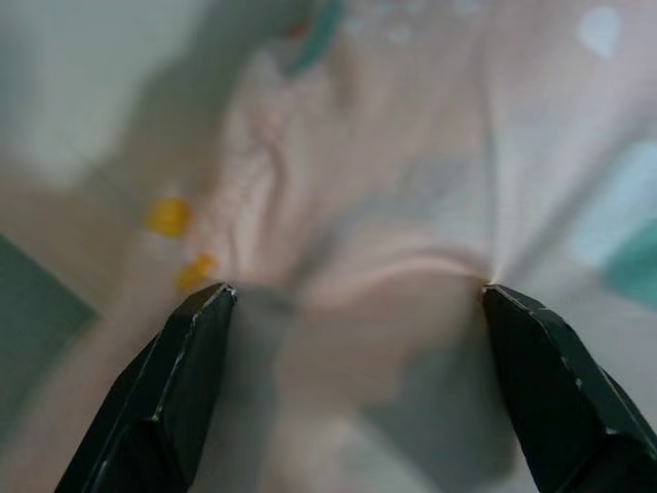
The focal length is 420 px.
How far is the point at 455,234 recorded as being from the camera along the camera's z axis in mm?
105

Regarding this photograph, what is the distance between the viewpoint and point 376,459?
95 millimetres

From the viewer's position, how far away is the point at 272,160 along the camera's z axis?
0.387ft

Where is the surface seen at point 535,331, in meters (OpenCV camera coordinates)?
(0.041, 0.018, 0.084)

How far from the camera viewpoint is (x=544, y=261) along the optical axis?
10.7 centimetres

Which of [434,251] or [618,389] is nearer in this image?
[618,389]

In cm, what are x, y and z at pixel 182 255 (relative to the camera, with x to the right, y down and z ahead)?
(-4.6, 0.3, 12.8)

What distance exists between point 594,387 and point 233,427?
7.5 cm

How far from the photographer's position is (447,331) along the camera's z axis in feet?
0.35

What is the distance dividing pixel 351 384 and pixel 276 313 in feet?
0.09

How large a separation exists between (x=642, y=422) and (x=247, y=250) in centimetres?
8.9

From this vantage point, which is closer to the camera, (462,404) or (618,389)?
(618,389)

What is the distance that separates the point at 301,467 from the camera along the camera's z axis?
96mm

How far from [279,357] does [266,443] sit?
0.02m

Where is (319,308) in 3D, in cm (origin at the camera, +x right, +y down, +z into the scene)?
(-0.3, 1.7, 11.0)

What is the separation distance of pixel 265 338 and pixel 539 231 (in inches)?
2.93

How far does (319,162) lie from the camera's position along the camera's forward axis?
0.11 metres

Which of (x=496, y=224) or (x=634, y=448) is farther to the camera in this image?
(x=496, y=224)

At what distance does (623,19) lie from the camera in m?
0.10

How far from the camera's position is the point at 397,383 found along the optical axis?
0.344 ft

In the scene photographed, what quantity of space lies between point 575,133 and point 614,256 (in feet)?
0.11
